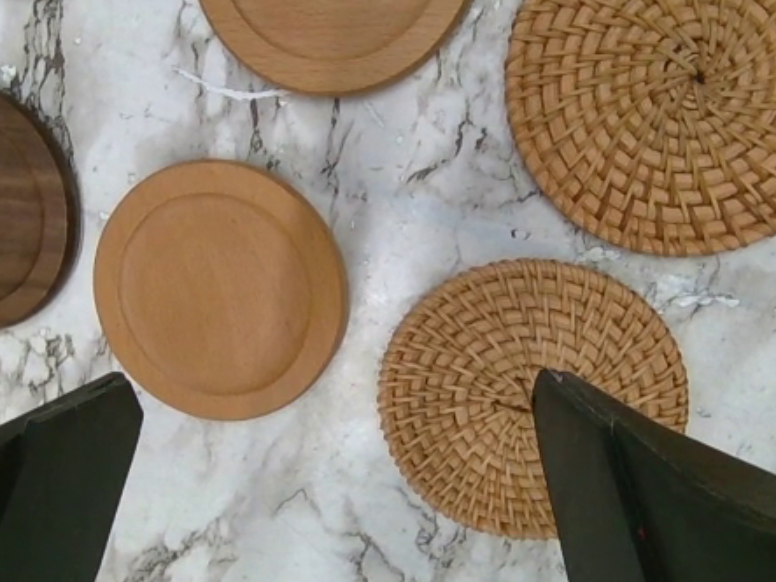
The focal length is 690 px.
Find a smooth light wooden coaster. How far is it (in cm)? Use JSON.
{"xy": [223, 288], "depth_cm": 23.2}
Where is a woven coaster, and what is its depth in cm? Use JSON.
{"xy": [468, 353], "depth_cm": 22.3}
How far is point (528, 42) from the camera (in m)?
0.202
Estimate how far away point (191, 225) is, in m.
0.229
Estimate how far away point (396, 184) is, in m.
0.221
